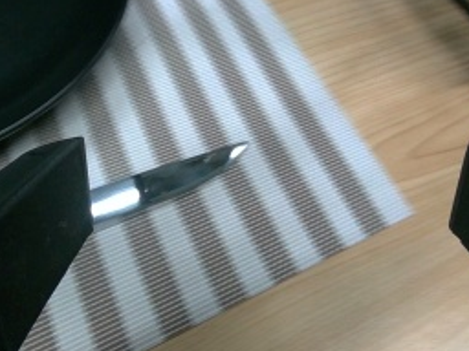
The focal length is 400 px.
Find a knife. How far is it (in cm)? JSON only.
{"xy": [167, 176], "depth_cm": 16.8}
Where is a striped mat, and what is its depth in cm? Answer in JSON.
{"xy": [231, 95], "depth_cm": 19.7}
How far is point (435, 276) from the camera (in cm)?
16.3
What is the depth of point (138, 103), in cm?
18.9
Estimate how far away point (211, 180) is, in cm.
17.4
